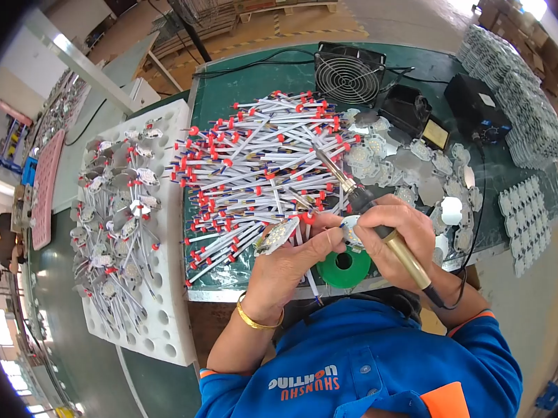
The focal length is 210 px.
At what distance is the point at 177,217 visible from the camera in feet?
1.233

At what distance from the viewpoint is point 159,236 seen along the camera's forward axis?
0.343 metres

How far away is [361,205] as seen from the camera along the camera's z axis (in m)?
0.182

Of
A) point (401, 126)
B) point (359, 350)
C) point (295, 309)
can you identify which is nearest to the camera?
point (359, 350)

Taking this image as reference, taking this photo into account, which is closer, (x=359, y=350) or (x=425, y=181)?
(x=359, y=350)

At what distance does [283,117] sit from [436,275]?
1.035 ft

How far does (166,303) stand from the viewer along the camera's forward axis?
0.313m

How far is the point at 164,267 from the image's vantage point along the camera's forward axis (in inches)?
12.87

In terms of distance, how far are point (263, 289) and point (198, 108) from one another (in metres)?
0.437

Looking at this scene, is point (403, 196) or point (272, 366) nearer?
point (272, 366)

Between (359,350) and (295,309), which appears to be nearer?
(359,350)

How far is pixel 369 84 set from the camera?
0.303 metres

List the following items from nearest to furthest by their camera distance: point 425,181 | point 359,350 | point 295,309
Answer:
point 359,350 < point 425,181 < point 295,309

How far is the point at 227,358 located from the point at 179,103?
509 mm

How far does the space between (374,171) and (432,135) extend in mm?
158

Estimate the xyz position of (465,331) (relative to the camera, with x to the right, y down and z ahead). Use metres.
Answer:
(0.266, 0.177, 0.178)

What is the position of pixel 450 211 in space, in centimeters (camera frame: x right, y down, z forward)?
(29.0, 0.3, 27.7)

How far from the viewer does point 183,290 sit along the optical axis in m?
0.349

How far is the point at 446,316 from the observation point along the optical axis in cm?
22.7

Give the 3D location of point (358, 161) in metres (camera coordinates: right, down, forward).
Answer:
(0.131, -0.079, 0.333)

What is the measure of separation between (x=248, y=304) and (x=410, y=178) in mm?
315

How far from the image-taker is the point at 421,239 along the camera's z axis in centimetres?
15.3

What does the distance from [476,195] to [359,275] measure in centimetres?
31.3
